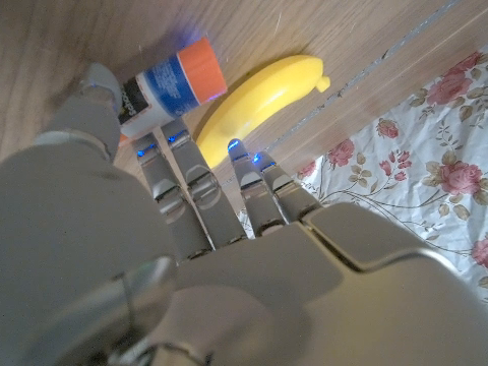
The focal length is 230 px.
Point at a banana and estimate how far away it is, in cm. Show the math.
Location: (289, 77)
Edge pixels: (244, 82), (268, 117)
Size in pixels = √((268 - 244)² + (117 - 82)²) = 42 px
Real size ≈ 3.3 cm
Distance = focal length · real size / size in pixels = 230 · 3.3 / 42 = 18.1 cm
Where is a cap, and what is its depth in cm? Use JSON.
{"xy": [205, 92], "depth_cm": 12.1}
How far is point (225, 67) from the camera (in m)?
0.173
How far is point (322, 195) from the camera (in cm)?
56.2
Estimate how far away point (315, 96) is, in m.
0.279
